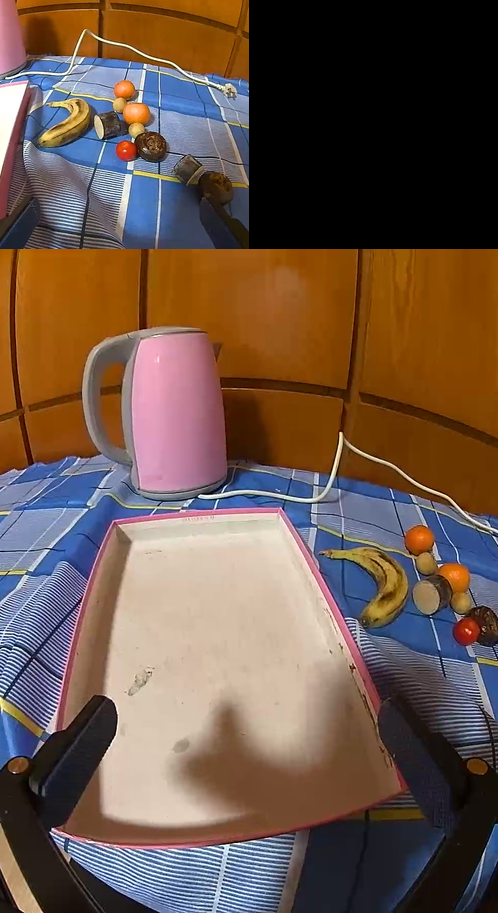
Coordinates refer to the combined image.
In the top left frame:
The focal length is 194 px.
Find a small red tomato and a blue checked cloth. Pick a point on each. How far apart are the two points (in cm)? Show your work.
Small red tomato: pixel (126, 150), depth ≈ 23.6 cm
Blue checked cloth: pixel (186, 219), depth ≈ 18.8 cm
Gap across the image ≈ 9.7 cm
Depth gap = 23.6 − 18.8 = 4.8 cm
Total distance = √(gap across the image² + depth gap²) = √(9.7² + 4.8²) = 10.8 cm
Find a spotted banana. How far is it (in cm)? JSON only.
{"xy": [68, 123], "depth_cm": 25.7}
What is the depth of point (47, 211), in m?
0.165
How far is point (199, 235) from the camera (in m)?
0.173
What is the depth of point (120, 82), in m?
0.343
